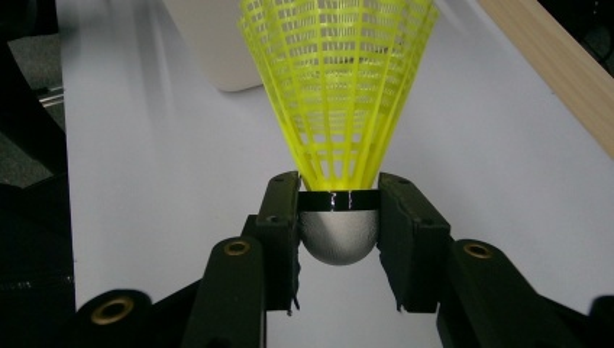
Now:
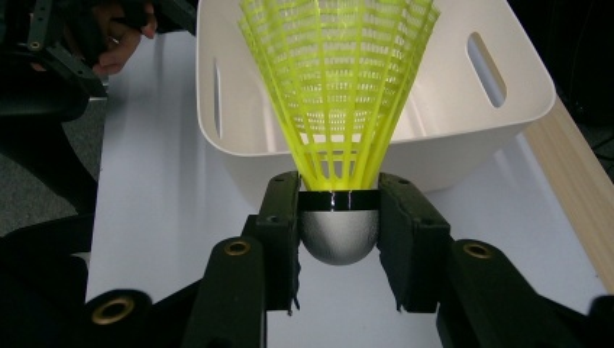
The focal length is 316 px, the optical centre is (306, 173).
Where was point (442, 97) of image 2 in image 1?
out of view
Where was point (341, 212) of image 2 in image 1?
moved
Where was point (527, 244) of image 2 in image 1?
[486, 78]
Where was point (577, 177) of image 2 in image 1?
[526, 24]
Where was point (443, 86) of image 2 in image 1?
out of view
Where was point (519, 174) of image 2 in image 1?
[469, 24]
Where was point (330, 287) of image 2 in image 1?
hidden
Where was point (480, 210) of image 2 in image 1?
[437, 59]
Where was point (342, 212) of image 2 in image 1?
moved
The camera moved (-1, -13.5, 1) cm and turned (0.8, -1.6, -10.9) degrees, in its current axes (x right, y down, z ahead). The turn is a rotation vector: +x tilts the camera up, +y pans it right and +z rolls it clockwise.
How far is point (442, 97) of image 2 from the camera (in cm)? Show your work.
In image 1: out of view, so can't triangulate
Estimated depth ≈ 36.6 cm
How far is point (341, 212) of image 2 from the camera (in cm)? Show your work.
In image 1: it moved, so can't triangulate
Estimated depth ≈ 8.9 cm
